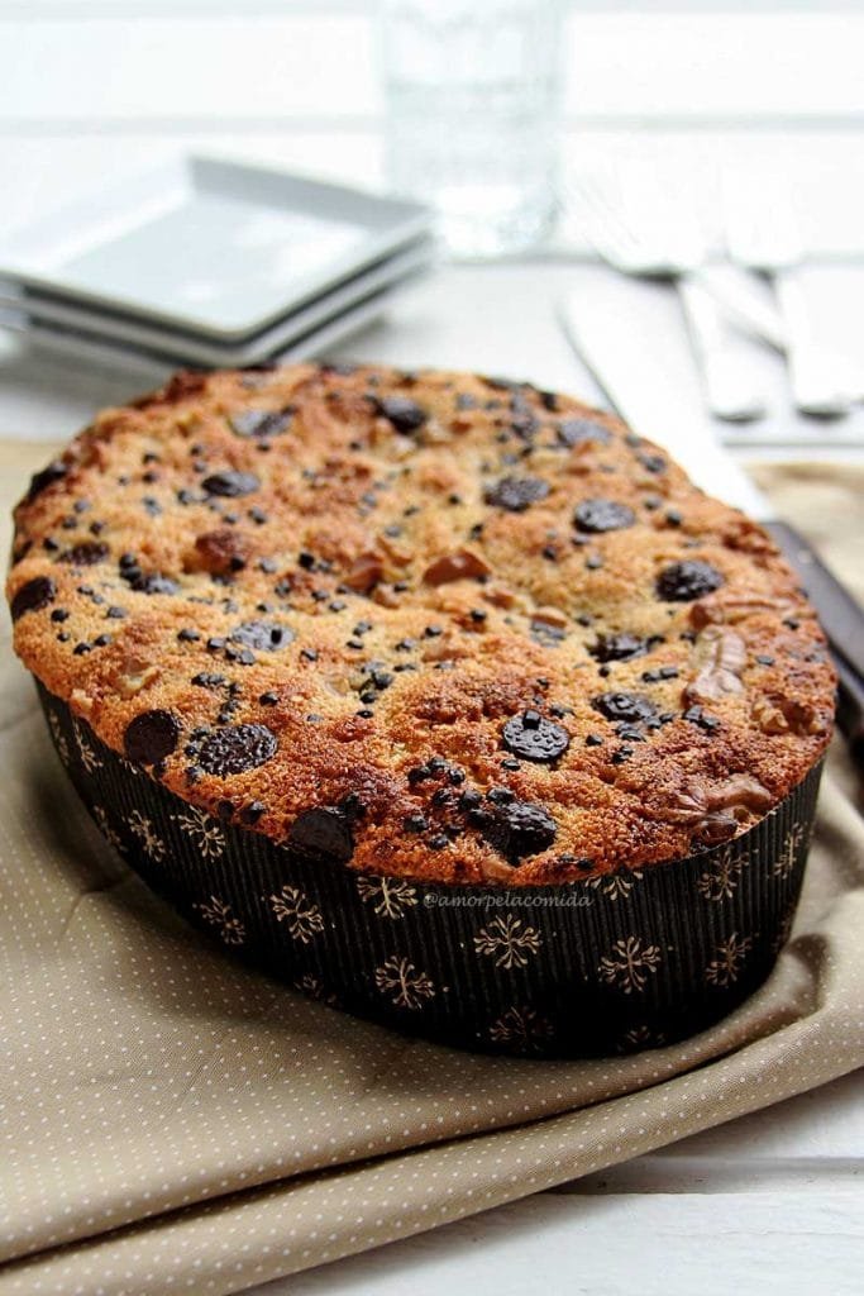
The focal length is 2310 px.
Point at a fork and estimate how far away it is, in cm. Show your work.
Pixel: (679, 260)
Edges: (606, 174), (759, 418)
Size in the image = √((759 - 606)² + (418 - 174)²) = 288 px
Physical size ≈ 10.6 cm
Depth = focal length · physical size / size in the image = 2310 · 10.6 / 288 = 85.0 cm
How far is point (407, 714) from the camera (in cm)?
50.8
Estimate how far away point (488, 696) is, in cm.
51.2
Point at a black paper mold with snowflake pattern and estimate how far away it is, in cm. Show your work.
Pixel: (467, 932)
Edges: (110, 842), (771, 965)
Size in the image = √((771 - 110)² + (965 - 842)²) = 672 px
Physical size ≈ 14.2 cm
Depth = focal length · physical size / size in the image = 2310 · 14.2 / 672 = 48.8 cm
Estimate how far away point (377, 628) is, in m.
0.54
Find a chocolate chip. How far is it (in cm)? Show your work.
Pixel: (516, 828)
Edges: (469, 820), (555, 833)
Size in the image = √((555 - 469)² + (833 - 820)²) = 87 px
Physical size ≈ 1.8 cm
Depth = focal length · physical size / size in the image = 2310 · 1.8 / 87 = 47.8 cm
